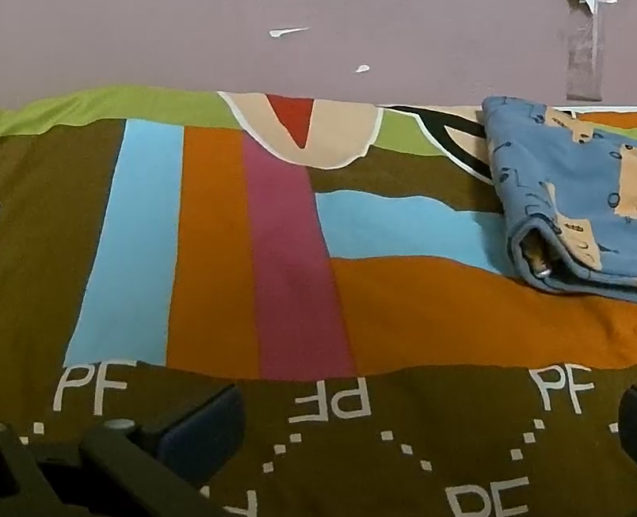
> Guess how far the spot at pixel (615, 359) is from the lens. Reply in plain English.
The spot at pixel (615, 359) has a depth from the camera of 25 cm.
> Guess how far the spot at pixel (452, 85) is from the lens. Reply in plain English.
The spot at pixel (452, 85) has a depth from the camera of 51 cm.
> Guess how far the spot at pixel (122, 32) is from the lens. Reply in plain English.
The spot at pixel (122, 32) has a depth from the camera of 42 cm.
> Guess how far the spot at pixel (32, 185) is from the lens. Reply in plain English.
The spot at pixel (32, 185) has a depth from the camera of 33 cm.
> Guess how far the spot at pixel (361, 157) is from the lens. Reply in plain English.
The spot at pixel (361, 157) has a depth from the camera of 39 cm.
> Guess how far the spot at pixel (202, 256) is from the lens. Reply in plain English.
The spot at pixel (202, 256) has a depth from the camera of 30 cm.
